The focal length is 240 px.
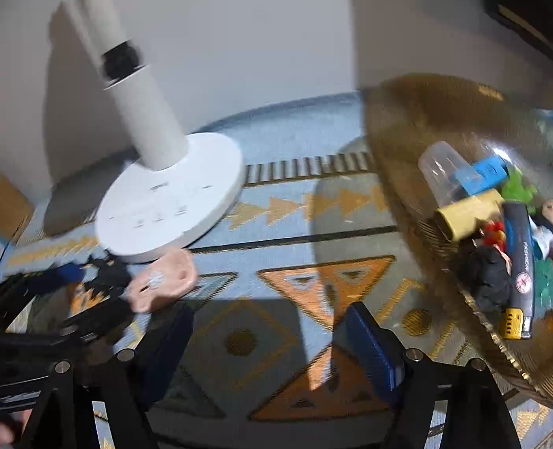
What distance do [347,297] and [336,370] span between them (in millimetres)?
41

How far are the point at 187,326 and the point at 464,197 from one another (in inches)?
7.54

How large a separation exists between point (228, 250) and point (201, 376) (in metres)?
0.084

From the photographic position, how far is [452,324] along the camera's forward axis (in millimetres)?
103

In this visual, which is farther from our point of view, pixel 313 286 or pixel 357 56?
pixel 357 56

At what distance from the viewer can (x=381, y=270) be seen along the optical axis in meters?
0.133

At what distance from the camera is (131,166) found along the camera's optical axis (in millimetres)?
235

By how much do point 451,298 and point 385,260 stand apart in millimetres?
77

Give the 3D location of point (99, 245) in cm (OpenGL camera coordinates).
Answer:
(-17.3, -1.7, -19.1)

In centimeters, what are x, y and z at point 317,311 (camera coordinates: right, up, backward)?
(2.3, -4.7, -12.5)

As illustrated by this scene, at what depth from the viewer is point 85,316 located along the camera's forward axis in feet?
0.323

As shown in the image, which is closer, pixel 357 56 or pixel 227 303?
pixel 227 303

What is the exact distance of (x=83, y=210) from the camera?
23.8 centimetres

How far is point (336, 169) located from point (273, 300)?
12.0cm

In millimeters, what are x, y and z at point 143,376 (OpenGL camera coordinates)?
(-42, -48, -58)

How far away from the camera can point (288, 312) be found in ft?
0.419

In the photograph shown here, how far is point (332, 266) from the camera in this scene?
0.141 metres

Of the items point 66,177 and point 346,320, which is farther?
point 66,177

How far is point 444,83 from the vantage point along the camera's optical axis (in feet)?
0.481

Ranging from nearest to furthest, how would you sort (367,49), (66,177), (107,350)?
(107,350) → (367,49) → (66,177)

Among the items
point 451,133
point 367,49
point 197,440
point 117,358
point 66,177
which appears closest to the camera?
point 117,358

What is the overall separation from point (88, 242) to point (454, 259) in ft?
1.041

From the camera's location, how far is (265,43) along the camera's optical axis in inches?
7.67
